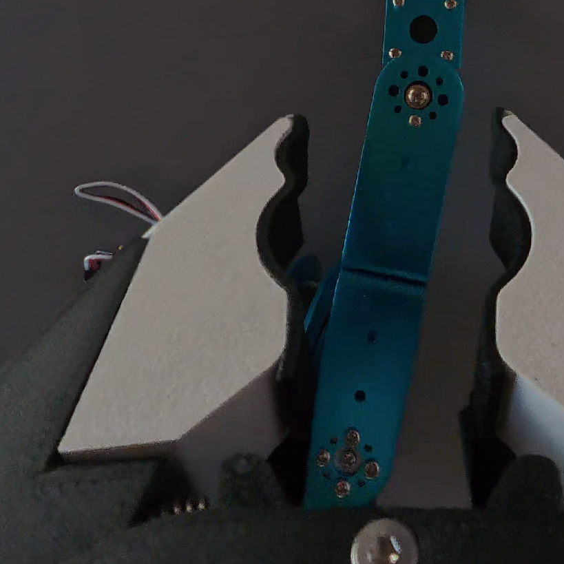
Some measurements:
- Which is the more faraway one, the surface at (153, 388) or the surface at (120, 21)?
- the surface at (120, 21)
- Can you tell how far the surface at (85, 192) is from the camera? A rough figure will do.
- approximately 26 cm
- From this vantage point, how far off is the surface at (200, 209)? A rough figure will do.
- approximately 10 cm
- Has the surface at (161, 465) got more than 10 cm of space between it and the camera? Reply YES or NO.
- NO
